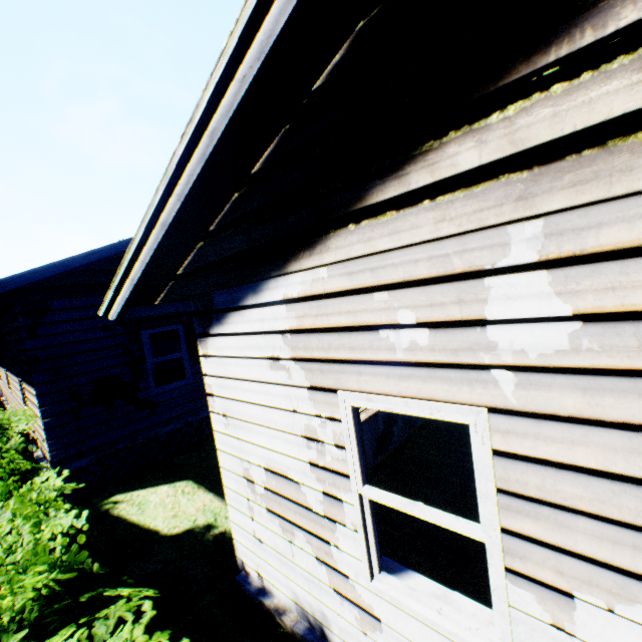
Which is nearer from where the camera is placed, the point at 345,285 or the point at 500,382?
the point at 500,382

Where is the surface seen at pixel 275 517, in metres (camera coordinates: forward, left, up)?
(3.29, 0.47, -2.01)

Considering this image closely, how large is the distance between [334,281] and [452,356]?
3.07 ft

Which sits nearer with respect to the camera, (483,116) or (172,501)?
(483,116)

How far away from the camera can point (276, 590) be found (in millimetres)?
3510

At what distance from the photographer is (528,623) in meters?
1.76

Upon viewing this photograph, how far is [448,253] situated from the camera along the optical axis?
68.1 inches

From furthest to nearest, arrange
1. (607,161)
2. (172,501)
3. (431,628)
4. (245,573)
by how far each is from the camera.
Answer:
1. (172,501)
2. (245,573)
3. (431,628)
4. (607,161)

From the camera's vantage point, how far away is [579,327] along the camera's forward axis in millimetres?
1411

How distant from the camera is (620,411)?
1364mm

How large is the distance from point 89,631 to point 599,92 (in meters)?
3.36

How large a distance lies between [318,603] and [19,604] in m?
2.41

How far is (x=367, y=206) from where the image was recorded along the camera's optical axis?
2.01 metres

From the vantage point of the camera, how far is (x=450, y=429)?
694 centimetres

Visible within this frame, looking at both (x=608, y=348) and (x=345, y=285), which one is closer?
(x=608, y=348)

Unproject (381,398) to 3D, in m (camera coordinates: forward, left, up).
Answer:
(2.15, -0.41, -0.52)

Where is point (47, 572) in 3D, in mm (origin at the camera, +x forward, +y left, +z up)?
(1741, 1483, -1363)

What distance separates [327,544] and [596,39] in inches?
140

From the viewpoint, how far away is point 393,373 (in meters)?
2.08

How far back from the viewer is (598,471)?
1.45 m

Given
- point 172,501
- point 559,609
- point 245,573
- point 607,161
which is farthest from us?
point 172,501

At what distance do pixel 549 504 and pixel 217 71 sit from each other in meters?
2.91

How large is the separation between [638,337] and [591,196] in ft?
1.98
